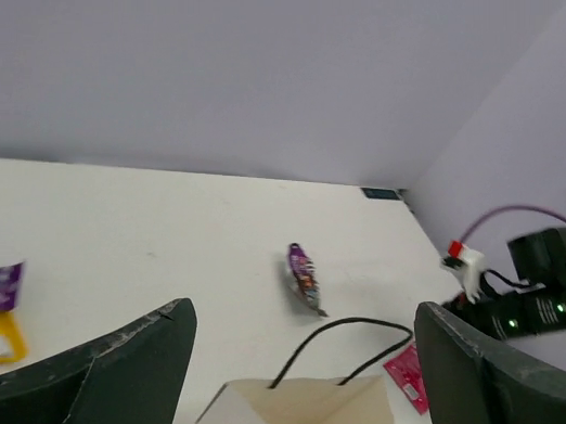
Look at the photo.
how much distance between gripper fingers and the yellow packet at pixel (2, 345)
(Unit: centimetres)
39.3 centimetres.
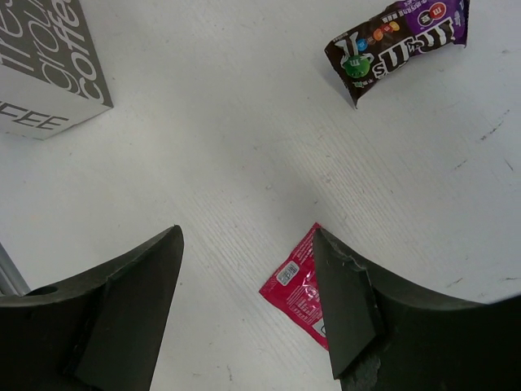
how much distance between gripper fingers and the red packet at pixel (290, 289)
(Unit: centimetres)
17.0 centimetres.
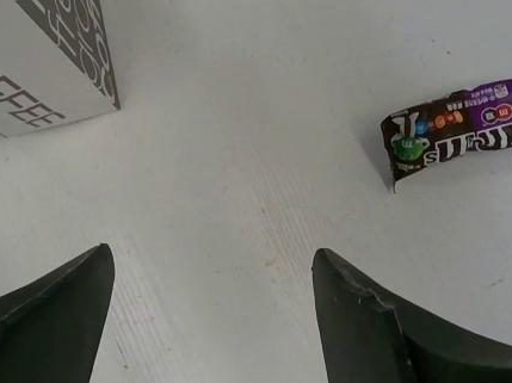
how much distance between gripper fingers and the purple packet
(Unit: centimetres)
27.8 centimetres.
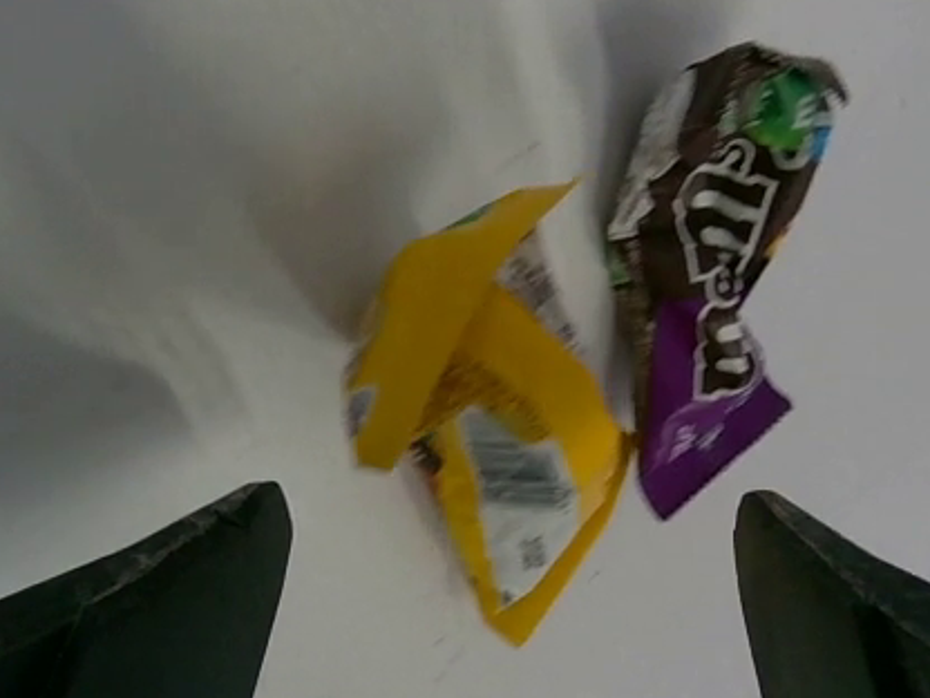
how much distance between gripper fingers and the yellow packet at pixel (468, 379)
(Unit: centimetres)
2.2 centimetres.
